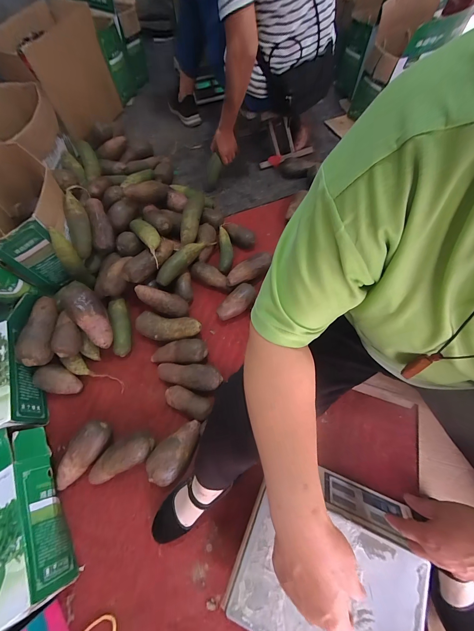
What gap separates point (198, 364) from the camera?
74.6cm

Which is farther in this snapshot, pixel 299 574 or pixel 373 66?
pixel 373 66

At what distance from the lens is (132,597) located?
567mm

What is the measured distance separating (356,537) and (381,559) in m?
0.06

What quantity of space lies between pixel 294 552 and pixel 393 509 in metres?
0.53

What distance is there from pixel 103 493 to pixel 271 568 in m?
0.42

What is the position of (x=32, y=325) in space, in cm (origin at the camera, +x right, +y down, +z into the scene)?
(-54.3, 2.6, 70.0)

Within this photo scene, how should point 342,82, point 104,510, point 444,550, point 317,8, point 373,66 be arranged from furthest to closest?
point 342,82
point 373,66
point 317,8
point 104,510
point 444,550

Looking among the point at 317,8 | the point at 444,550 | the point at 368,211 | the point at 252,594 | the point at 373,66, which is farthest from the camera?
the point at 373,66

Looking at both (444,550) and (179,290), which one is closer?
(444,550)

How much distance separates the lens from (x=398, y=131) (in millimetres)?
166

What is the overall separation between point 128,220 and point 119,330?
1.257 feet

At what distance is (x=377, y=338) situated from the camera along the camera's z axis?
1.006 ft

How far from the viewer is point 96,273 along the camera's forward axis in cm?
89.2

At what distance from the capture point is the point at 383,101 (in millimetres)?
182

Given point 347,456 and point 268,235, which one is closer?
point 347,456

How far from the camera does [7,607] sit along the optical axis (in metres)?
0.46

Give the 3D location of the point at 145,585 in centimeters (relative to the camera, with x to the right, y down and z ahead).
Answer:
(-20.1, 59.1, 57.5)

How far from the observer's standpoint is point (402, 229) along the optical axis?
0.624ft

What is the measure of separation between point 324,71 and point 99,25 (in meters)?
0.93

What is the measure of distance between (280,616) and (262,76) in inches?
53.22

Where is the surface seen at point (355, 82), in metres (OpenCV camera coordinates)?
(0.578, -1.134, 1.282)

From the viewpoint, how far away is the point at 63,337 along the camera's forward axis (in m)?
0.69
